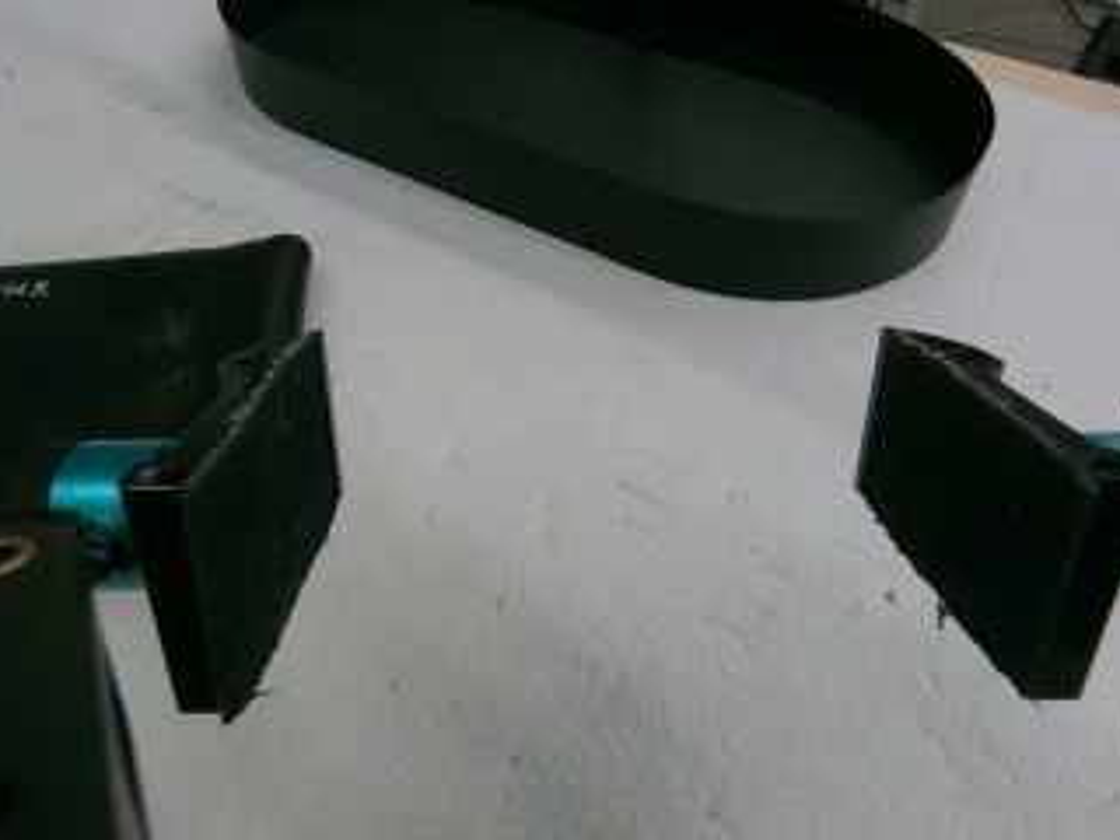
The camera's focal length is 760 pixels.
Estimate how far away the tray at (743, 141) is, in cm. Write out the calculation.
Real size ≈ 21.9 cm
Edge pixels: (341, 148), (985, 148)
Size in pixels = 985 - 341 = 644 px
Depth = focal length * real size / size in pixels = 760 * 21.9 / 644 = 25.8 cm
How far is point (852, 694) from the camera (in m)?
0.16
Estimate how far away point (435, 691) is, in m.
0.15
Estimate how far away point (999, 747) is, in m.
0.15
